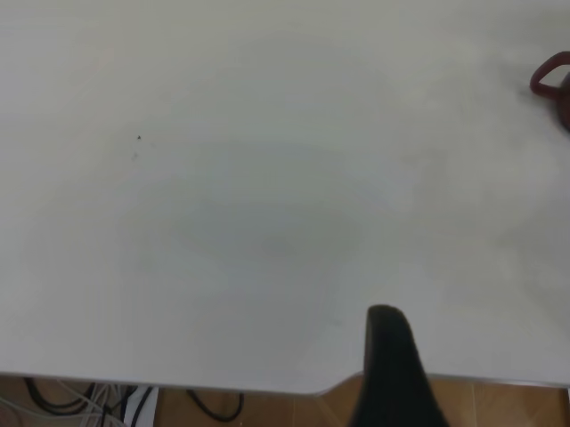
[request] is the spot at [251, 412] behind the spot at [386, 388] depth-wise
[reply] Yes.
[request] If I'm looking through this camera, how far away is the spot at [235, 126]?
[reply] Looks like 0.534 m.
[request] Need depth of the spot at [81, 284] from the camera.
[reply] 0.462 m from the camera.
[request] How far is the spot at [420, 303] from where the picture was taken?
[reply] Maybe 0.480 m.
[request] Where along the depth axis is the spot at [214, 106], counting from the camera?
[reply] I'd say 0.540 m.
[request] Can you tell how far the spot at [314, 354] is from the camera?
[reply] Estimated at 0.456 m.
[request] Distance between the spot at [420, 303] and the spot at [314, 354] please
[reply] My estimate is 0.105 m.
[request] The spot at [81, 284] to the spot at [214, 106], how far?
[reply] Somewhere around 0.210 m.
